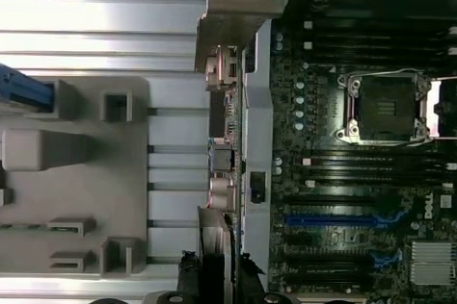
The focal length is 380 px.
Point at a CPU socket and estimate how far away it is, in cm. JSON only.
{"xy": [386, 101], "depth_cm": 38.7}
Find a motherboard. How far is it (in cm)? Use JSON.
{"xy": [389, 179], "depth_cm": 39.0}
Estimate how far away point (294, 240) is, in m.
0.39
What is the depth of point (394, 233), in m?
0.39
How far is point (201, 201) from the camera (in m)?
0.41
